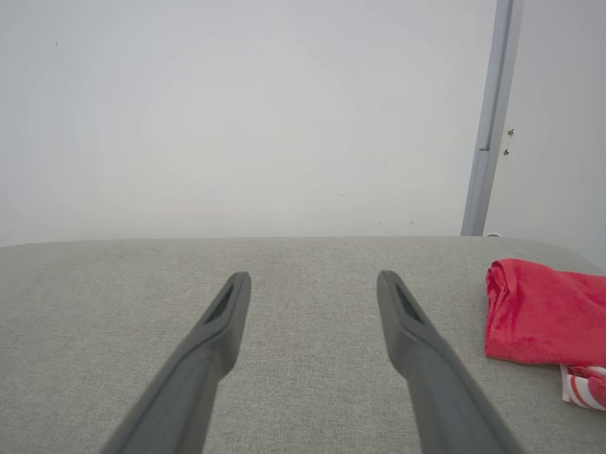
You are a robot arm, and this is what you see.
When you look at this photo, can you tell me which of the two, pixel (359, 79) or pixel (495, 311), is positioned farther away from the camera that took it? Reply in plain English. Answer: That would be pixel (359, 79).
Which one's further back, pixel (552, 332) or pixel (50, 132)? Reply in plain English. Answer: Pixel (50, 132) is farther.
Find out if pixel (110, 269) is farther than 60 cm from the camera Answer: no
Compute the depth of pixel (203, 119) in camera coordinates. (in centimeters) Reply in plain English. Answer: 60.7 cm or so.
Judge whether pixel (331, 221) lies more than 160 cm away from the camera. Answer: no
